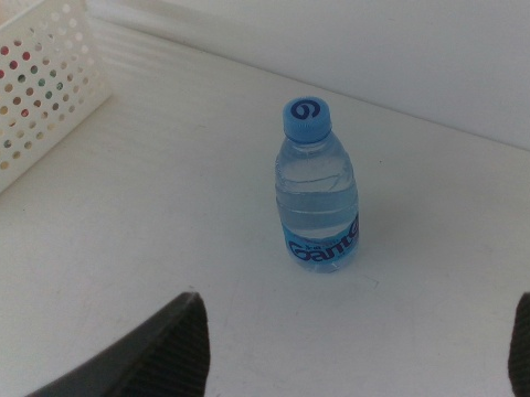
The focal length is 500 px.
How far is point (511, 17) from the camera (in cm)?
44.5
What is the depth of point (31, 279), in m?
0.45
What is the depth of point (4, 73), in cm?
46.4
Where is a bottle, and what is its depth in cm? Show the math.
Location: (316, 186)
Endpoints: (276, 186), (355, 182)
Apparent span = sqrt((355 - 276)^2 + (186 - 182)^2) = 79 px
Real span ≈ 6.1 cm
Depth = focal length * real span / apparent span = 500 * 6.1 / 79 = 38.6 cm
